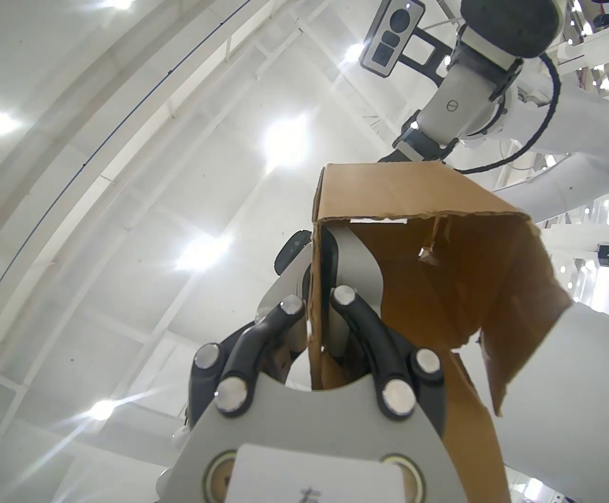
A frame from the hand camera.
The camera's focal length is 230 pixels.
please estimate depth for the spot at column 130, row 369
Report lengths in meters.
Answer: Roughly 3.748m.
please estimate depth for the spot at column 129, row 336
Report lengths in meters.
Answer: Roughly 3.636m.
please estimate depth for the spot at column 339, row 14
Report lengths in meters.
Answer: Roughly 3.437m.
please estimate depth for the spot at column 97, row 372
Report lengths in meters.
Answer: Roughly 3.545m.
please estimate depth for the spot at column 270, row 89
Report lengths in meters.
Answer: Roughly 3.428m.
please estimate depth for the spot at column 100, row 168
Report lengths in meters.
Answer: Roughly 2.699m.
